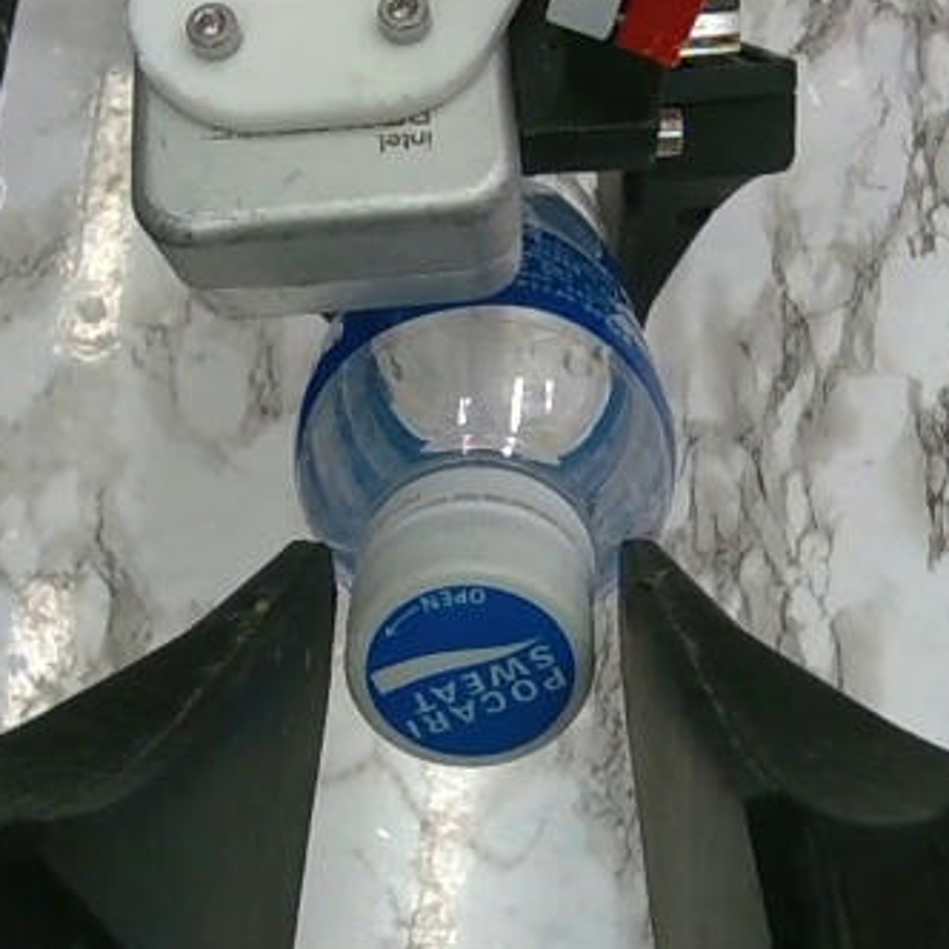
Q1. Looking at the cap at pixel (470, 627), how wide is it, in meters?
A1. approximately 0.03 meters

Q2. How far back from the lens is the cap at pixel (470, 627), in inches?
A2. approximately 5 inches

